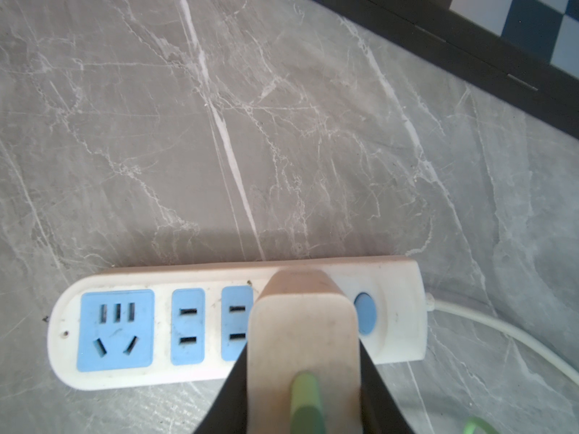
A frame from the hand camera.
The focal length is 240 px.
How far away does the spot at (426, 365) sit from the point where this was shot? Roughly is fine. About 6 in
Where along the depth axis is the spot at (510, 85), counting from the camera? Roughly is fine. About 6 in
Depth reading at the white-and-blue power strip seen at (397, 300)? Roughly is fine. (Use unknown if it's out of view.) About 5 in
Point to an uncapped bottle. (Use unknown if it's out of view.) unknown
